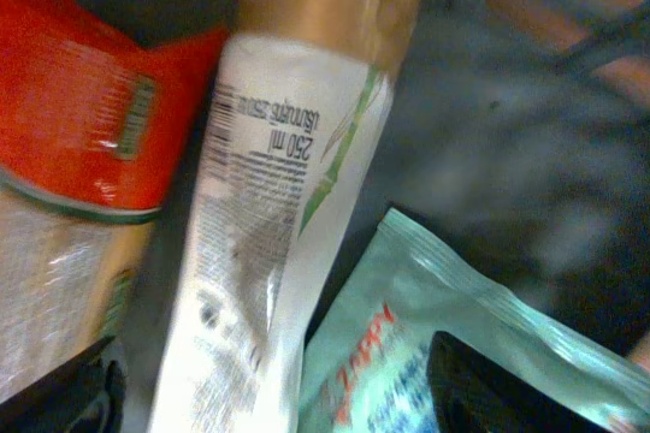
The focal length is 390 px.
In the wrist camera view, aligning the jaws with the packet at pixel 65,108 takes a move of 6 cm to the left and 5 cm up.
In the photo, the green wipes pack is found to the right of the gripper.
Along the tool axis, the green wipes pack sits beyond the tool tip by 3 cm.
Along the tool axis, the packet at pixel 65,108 sits beyond the tool tip by 4 cm.
